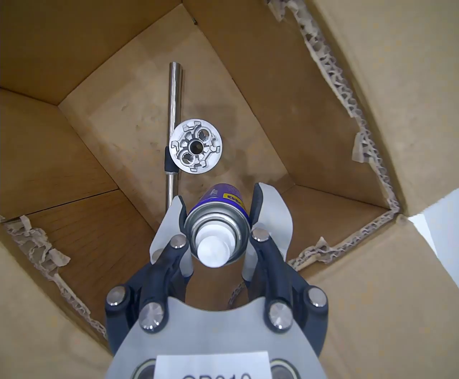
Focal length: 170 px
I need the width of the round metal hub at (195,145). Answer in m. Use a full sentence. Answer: The physical width of the round metal hub at (195,145) comes out to 0.057 meters.
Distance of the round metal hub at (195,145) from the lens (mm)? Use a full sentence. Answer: From the lens, the round metal hub at (195,145) is about 191 millimeters away.
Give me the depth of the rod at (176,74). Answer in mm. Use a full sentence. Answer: The z-distance from the camera to the rod at (176,74) is 219 millimeters.
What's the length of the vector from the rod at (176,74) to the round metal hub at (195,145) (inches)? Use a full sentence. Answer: The real-world distance between the rod at (176,74) and the round metal hub at (195,145) is approximately 4.3 inches.
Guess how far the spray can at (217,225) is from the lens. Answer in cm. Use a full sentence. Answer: Along the camera's viewing axis, the spray can at (217,225) is 9.4 centimeters out.
